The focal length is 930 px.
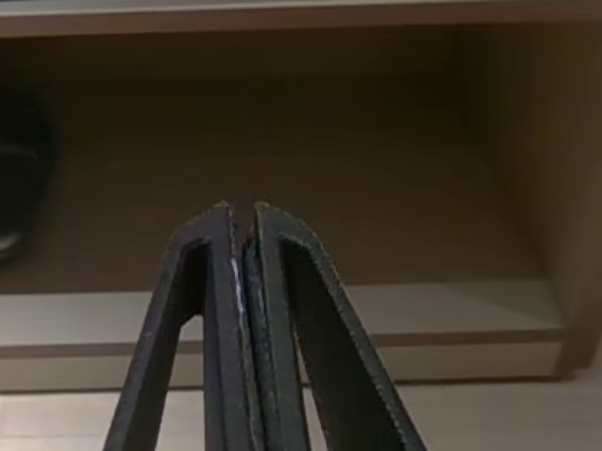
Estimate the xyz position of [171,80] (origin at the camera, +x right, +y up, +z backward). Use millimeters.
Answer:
(-178, 196, -1267)

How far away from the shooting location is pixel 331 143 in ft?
3.887

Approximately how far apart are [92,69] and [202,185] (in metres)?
0.276

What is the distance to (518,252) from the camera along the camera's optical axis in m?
1.047

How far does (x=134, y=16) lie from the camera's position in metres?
0.691

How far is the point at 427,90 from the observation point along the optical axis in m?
1.289

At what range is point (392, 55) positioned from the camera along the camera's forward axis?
1.313m

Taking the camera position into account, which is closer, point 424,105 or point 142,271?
point 142,271

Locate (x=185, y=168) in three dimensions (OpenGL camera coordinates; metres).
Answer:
(-0.142, 0.070, -1.128)

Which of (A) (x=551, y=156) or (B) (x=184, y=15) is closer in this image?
(B) (x=184, y=15)

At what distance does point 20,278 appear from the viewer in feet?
3.152

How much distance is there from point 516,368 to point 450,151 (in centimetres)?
31.0

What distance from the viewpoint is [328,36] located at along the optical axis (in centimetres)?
127.4

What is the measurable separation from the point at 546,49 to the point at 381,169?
9.23 inches

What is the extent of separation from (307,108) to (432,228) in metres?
0.268

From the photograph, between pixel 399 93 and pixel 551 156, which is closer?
pixel 551 156

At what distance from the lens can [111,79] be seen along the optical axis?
4.121 feet
